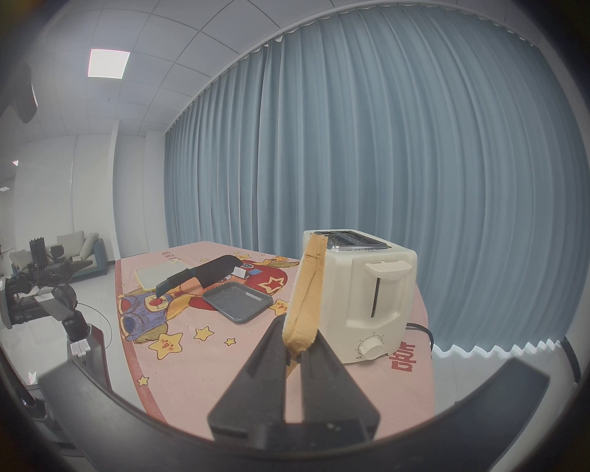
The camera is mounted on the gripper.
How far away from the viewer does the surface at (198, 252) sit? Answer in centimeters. Around 73.9 cm.
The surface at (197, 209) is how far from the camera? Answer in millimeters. It's about 2028 mm away.
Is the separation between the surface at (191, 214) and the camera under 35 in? no
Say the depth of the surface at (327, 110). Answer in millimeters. Somewhere near 907 mm.
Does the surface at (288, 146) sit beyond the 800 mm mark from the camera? yes
